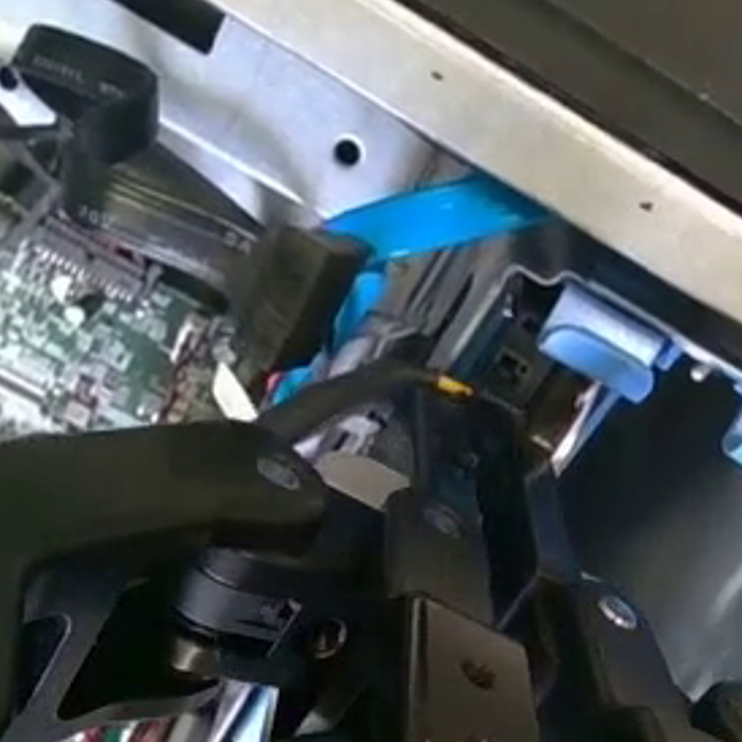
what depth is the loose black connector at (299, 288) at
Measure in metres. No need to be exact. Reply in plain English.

The camera is separated from the loose black connector at (299, 288) by 0.11 m.

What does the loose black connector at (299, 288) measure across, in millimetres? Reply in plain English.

The loose black connector at (299, 288) is approximately 11 mm in width.

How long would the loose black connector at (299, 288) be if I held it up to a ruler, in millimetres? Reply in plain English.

Tip to tip, the loose black connector at (299, 288) measures about 17 mm.

